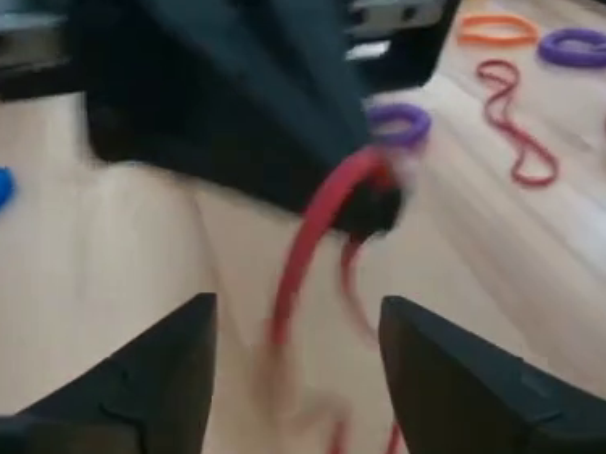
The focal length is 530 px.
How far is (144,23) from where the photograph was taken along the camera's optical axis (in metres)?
0.104

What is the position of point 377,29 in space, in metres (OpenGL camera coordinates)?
(0.023, 0.062, -0.165)

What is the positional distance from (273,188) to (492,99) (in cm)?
30.8

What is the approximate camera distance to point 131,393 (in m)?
0.062

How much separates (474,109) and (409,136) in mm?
61

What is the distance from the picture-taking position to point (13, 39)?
0.112 metres

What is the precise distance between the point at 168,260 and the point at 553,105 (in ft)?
0.878

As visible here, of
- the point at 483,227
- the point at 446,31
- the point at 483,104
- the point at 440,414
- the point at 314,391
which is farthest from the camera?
the point at 483,104

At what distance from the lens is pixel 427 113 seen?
13.57 inches

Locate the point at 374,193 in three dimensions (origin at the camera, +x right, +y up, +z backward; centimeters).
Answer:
(1.2, 0.6, -9.0)

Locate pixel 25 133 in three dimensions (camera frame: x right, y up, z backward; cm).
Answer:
(-21.4, 7.2, -38.6)

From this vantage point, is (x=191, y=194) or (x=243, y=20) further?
(x=191, y=194)

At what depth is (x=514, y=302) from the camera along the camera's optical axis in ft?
0.784

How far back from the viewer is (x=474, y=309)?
9.34 inches

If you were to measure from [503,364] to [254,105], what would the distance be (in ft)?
0.192

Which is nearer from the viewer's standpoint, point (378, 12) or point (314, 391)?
point (378, 12)

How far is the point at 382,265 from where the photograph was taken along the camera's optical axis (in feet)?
0.854

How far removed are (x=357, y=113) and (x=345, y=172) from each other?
1.6 cm

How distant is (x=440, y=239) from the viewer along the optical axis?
0.271m

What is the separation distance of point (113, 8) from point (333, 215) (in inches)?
2.48

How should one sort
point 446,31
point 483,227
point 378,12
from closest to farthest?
1. point 378,12
2. point 446,31
3. point 483,227

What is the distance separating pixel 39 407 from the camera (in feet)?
0.191

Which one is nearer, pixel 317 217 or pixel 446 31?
pixel 317 217
